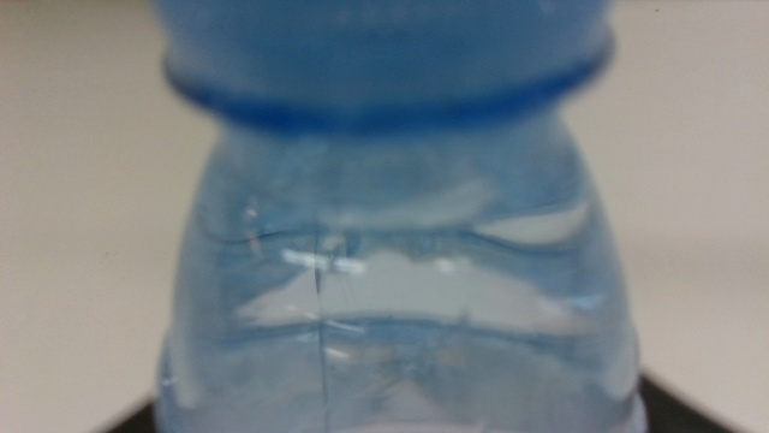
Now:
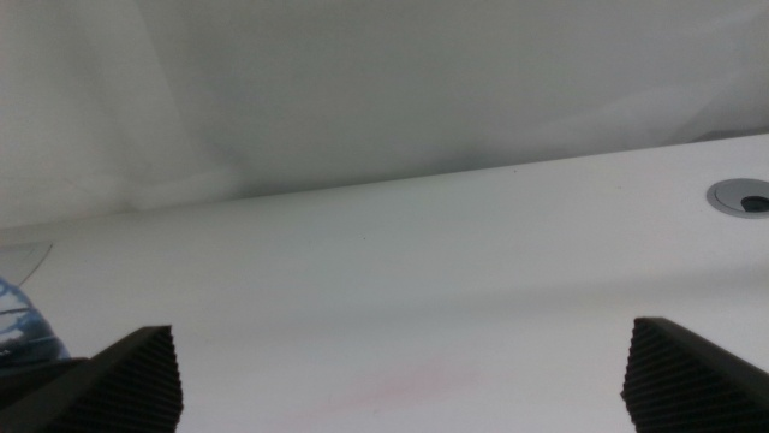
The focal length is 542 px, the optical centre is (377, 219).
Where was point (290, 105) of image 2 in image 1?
out of view
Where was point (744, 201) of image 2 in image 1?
out of view
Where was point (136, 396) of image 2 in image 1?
on the gripper
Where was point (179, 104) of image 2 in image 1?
out of view
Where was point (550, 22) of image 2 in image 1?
out of view
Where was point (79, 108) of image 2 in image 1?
out of view
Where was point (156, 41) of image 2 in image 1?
out of view
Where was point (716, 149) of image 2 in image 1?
out of view
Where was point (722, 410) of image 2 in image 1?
on the gripper
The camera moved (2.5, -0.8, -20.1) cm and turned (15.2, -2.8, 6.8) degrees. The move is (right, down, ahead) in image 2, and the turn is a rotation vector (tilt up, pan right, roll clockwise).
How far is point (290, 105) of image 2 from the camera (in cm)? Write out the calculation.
Same point in image 1: out of view, so can't triangulate
Depth by eye ≈ 53.5 cm
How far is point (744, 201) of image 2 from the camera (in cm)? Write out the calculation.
Same point in image 1: out of view, so can't triangulate
Depth by eye ≈ 41.9 cm
